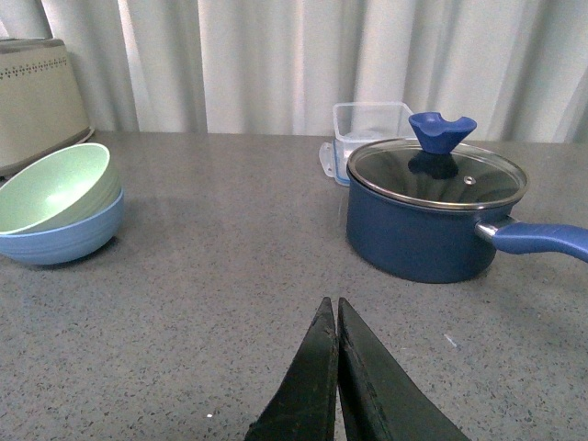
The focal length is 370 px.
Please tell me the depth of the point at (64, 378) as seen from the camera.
The point at (64, 378) sits about 26.1 cm away.
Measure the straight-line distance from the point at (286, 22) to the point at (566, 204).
Straight line: 54.1 cm.
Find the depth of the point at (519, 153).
Roughly 66.1 cm from the viewpoint.
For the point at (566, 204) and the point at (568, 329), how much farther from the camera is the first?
The point at (566, 204) is farther by 19.7 cm.
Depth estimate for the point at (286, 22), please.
Its depth is about 66.1 cm.
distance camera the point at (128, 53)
68.9 cm from the camera.
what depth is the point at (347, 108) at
69.7 cm from the camera.
